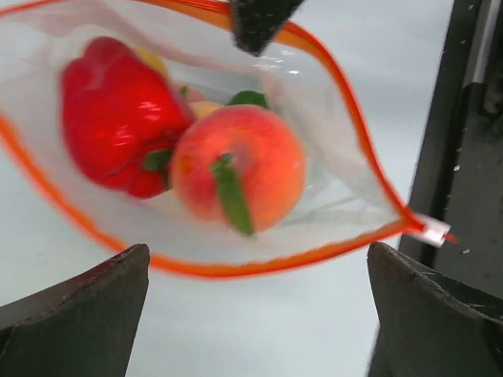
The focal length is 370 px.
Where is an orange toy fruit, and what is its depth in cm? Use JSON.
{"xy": [237, 163], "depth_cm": 19.0}
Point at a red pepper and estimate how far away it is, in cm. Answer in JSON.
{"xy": [124, 115], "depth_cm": 20.5}
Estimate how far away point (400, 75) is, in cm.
40.9
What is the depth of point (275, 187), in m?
0.19
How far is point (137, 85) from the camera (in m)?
0.21
